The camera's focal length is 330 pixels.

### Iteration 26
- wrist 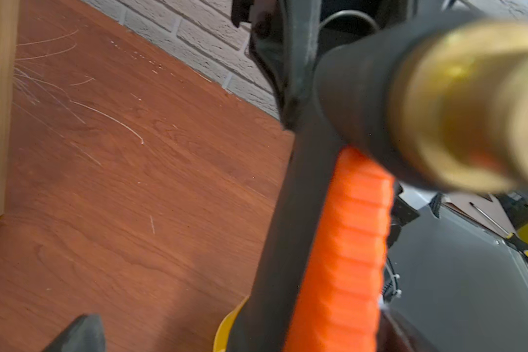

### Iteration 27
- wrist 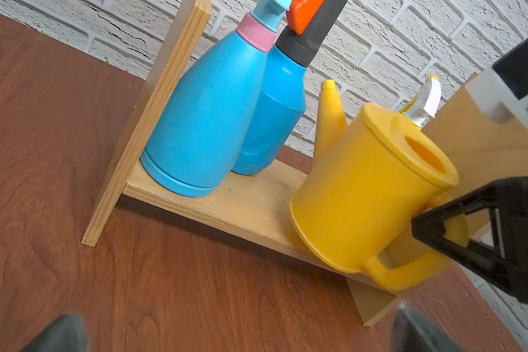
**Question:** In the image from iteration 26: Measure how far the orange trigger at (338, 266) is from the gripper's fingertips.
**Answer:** 1.5 inches

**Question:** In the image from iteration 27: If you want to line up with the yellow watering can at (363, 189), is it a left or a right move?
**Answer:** Right

